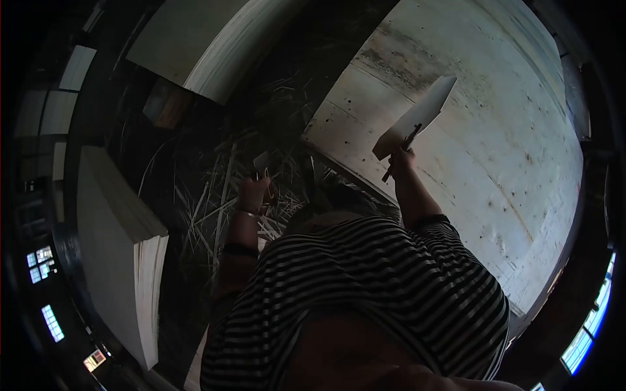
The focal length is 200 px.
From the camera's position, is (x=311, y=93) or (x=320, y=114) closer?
(x=320, y=114)

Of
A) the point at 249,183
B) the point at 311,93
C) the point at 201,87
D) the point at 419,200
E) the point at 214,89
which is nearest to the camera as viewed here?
the point at 419,200

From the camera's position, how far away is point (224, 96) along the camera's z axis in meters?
1.090

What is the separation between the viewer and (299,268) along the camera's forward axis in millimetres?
243

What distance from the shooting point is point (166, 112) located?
114.3 cm

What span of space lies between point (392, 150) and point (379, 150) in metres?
0.038

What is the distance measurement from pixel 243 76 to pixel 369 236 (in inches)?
52.72

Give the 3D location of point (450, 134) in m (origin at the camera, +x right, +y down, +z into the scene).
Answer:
(0.475, -0.235, 0.562)

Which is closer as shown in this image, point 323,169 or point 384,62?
point 384,62

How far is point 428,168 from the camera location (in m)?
0.609

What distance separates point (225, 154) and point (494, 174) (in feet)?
5.131

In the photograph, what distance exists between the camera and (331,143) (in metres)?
0.647

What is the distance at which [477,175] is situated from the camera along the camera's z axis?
57.1 centimetres

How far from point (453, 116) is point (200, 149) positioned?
5.225 feet

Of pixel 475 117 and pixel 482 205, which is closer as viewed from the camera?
pixel 475 117

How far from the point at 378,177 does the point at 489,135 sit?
0.501 meters

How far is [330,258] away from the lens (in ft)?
0.799

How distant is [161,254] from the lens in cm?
91.9

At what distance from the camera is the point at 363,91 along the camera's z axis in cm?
58.5

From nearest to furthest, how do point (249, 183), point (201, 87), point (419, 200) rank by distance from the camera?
point (419, 200)
point (249, 183)
point (201, 87)

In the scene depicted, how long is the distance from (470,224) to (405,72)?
2.046ft

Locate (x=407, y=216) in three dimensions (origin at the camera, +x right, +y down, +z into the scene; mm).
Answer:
(210, 35, 424)

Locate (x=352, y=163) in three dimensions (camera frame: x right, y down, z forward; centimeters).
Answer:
(12.5, -12.7, 64.8)
